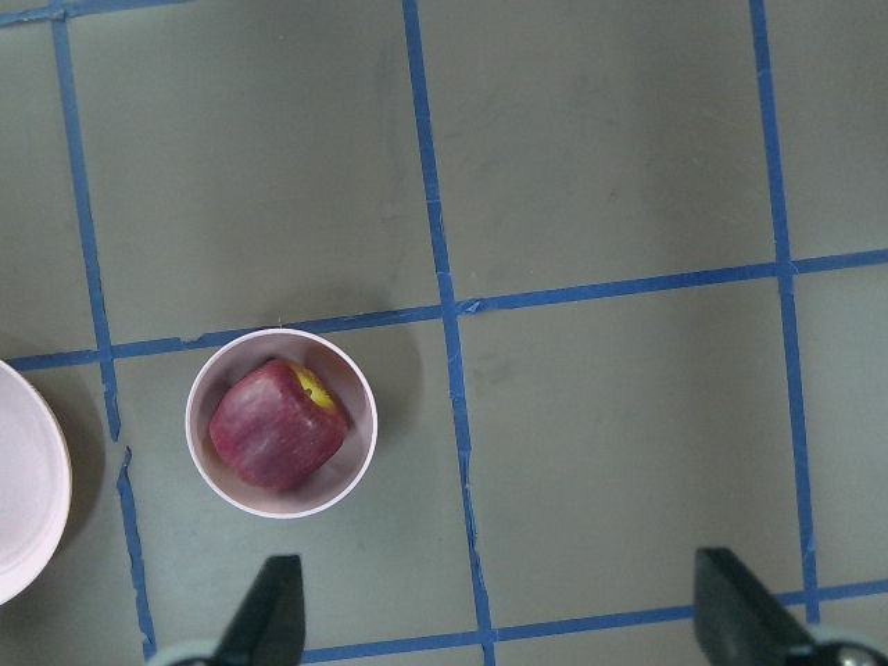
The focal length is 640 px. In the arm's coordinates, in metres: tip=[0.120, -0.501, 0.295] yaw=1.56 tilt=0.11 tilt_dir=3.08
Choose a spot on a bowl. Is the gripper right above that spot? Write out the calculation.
Bowl: pixel (364, 403)
Going straight down, the gripper lands at: (466, 419)
Gap right in the picture ≈ -0.069 m
Gap up in the picture ≈ 0.016 m
Picture right, in the arm's axes = (cos(yaw), sin(yaw)) = (cos(1.56), sin(1.56)) = (0.011, 1.000)
Picture up, in the arm's axes = (-sin(yaw), cos(yaw)) = (-1.000, 0.011)
Move = gap right × picture right + gap up × picture up = -0.069 × (0.011, 1.000) + 0.016 × (-1.000, 0.011) = (-0.017, -0.069) m
Goal = tip + move = (0.120, -0.501) + (-0.017, -0.069) = (0.103, -0.570) m
Distance to move = √((-0.017)² + (-0.069)²) = 0.071 m
Lined up (within 0.02 m)? 0.071 ≥ 0.02, so no
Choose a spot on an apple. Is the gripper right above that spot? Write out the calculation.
Apple: pixel (279, 426)
Going straight down, the gripper lands at: (466, 419)
Gap right in the picture ≈ -0.115 m
Gap up in the picture ≈ 0.008 m
Picture right, in the arm's axes = (cos(yaw), sin(yaw)) = (cos(1.56), sin(1.56)) = (0.011, 1.000)
Picture up, in the arm's axes = (-sin(yaw), cos(yaw)) = (-1.000, 0.011)
Move = gap right × picture right + gap up × picture up = -0.115 × (0.011, 1.000) + 0.008 × (-1.000, 0.011) = (-0.009, -0.115) m
Goal = tip + move = (0.120, -0.501) + (-0.009, -0.115) = (0.111, -0.616) m
Distance to move = √((-0.009)² + (-0.115)²) = 0.115 m
Lined up (within 0.02 m)? 0.115 ≥ 0.02, so no
